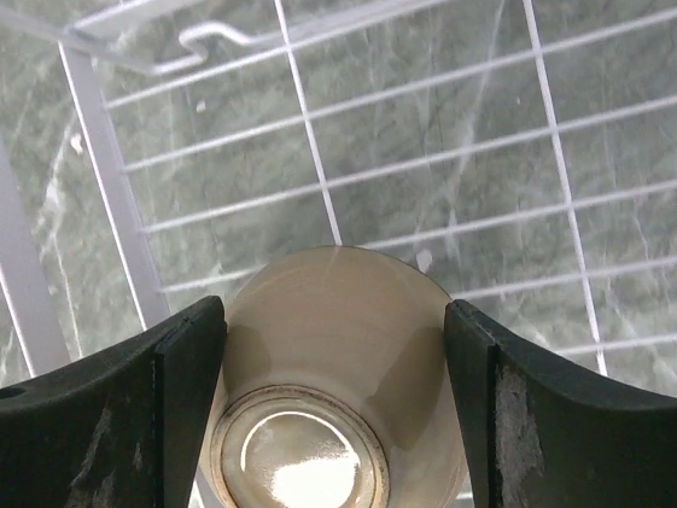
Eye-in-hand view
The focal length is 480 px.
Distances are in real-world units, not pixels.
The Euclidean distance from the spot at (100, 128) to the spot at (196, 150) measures 5.4 centimetres.
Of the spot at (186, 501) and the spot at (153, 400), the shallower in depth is the spot at (153, 400).
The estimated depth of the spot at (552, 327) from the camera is 21.2 centimetres.
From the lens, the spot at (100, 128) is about 19.3 centimetres away.
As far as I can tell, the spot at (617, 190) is 19.7 centimetres from the camera.
